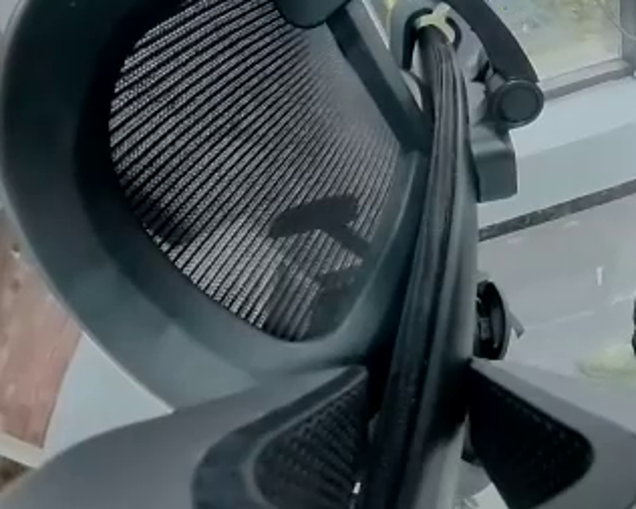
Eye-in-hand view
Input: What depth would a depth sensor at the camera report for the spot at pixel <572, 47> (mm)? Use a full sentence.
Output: The spot at pixel <572, 47> sits 710mm from the camera.
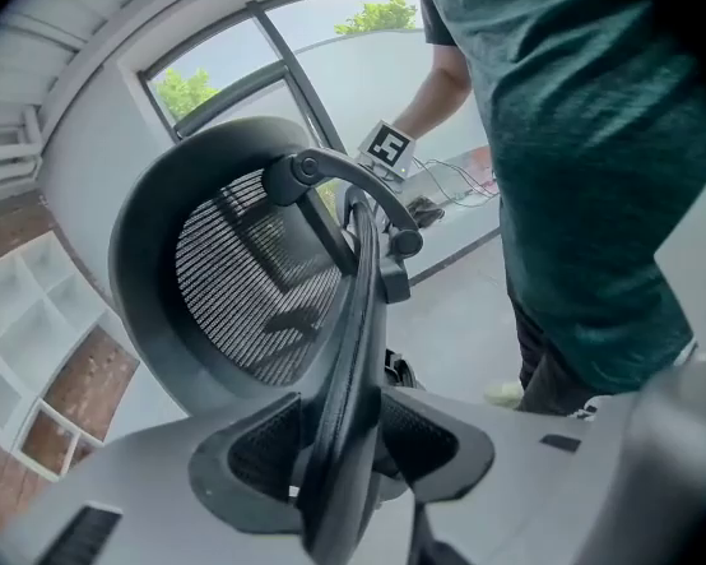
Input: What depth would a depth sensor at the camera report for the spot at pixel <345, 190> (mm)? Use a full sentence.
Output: The spot at pixel <345, 190> sits 340mm from the camera.
